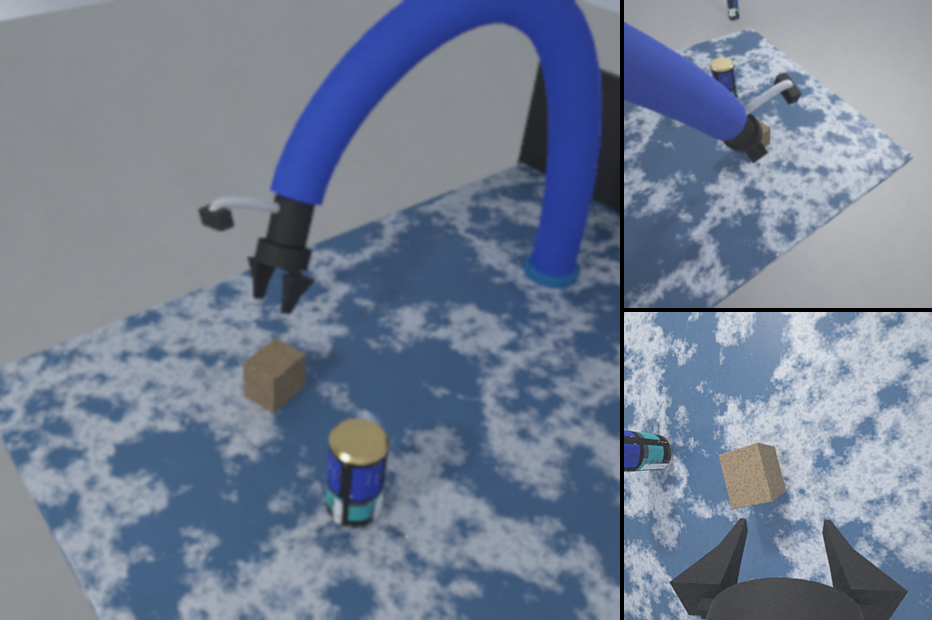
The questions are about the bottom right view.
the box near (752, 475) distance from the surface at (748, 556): 6 inches.
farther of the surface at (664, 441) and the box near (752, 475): The surface at (664, 441).
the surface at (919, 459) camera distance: 7 inches.
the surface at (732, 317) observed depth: 10 inches.
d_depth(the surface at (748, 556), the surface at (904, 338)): 3 inches.
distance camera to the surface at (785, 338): 9 inches.
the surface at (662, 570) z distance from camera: 13 inches.
